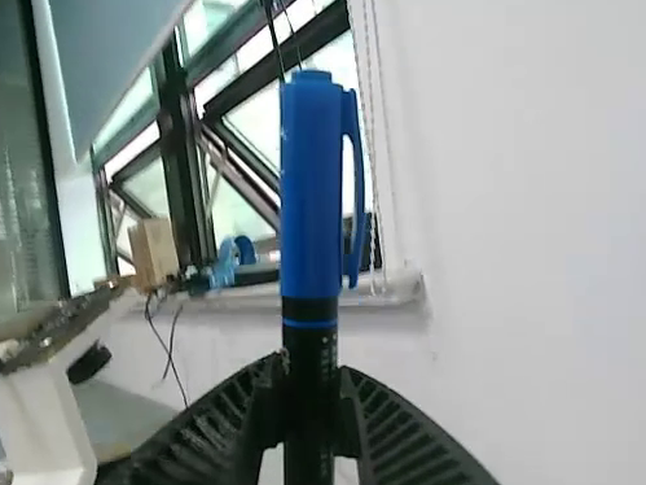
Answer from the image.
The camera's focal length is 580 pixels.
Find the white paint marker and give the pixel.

No white paint marker in view, so I can't say.

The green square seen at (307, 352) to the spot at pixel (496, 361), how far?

I don't see a green square.

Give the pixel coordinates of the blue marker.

(313, 204)

